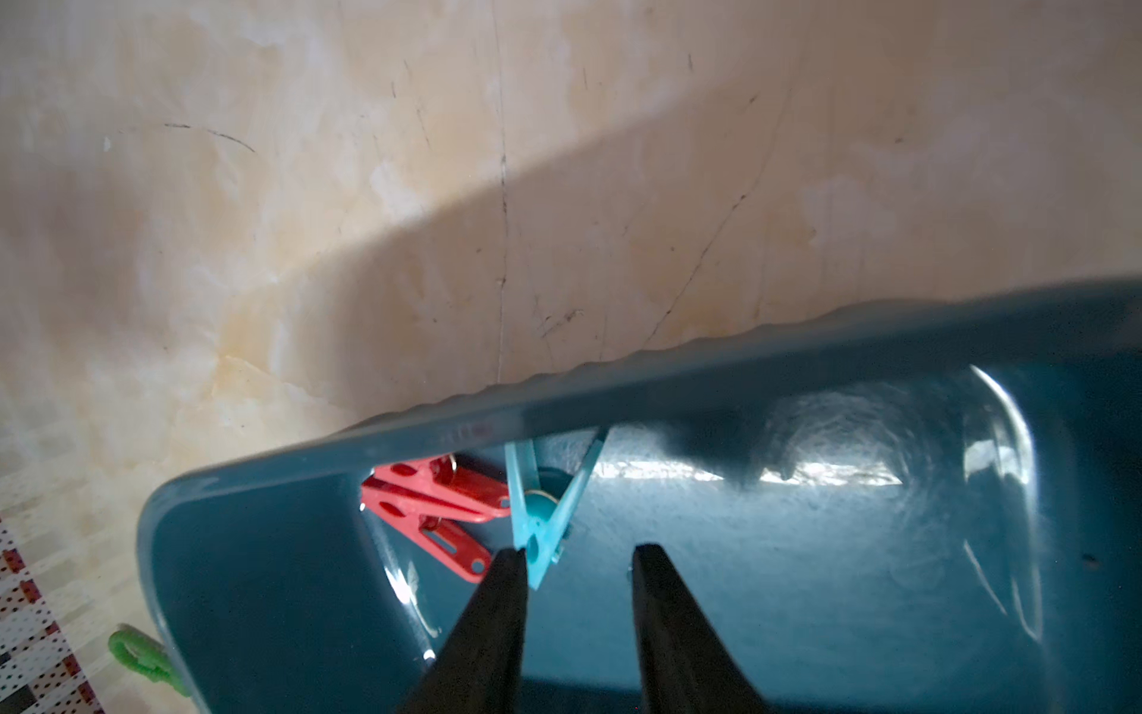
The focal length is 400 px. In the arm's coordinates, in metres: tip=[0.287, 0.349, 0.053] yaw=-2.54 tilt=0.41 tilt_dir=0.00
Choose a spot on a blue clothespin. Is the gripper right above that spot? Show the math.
Blue clothespin: at (541, 514)
Spot straight below the gripper: (616, 489)
Gap right in the image ~ -0.022 m
Gap up in the image ~ -0.007 m
Image right, in the arm's axes = (cos(yaw), sin(yaw)) = (cos(-2.54), sin(-2.54)) = (-0.824, -0.566)
Image up, in the arm's axes = (-sin(yaw), cos(yaw)) = (0.566, -0.824)
Move = gap right * image right + gap up * image up = -0.022 * (-0.824, -0.566) + (-0.007) * (0.566, -0.824) = (0.014, 0.018) m
Target = tip + move = (0.287, 0.349) + (0.014, 0.018) = (0.301, 0.367) m
Distance to move = sqrt(0.014**2 + 0.018**2) = 0.023 m
Lined up (within 0.02 m)? 0.023 >= 0.02, so no
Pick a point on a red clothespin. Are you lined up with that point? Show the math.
Red clothespin: at (422, 494)
Spot straight below the gripper: (616, 489)
Gap right in the image ~ -0.068 m
Gap up in the image ~ -0.009 m
Image right, in the arm's axes = (cos(yaw), sin(yaw)) = (cos(-2.54), sin(-2.54)) = (-0.824, -0.566)
Image up, in the arm's axes = (-sin(yaw), cos(yaw)) = (0.566, -0.824)
Move = gap right * image right + gap up * image up = -0.068 * (-0.824, -0.566) + (-0.009) * (0.566, -0.824) = (0.051, 0.046) m
Target = tip + move = (0.287, 0.349) + (0.051, 0.046) = (0.338, 0.395) m
Distance to move = sqrt(0.051**2 + 0.046**2) = 0.069 m
Lined up (within 0.02 m)? 0.069 >= 0.02, so no
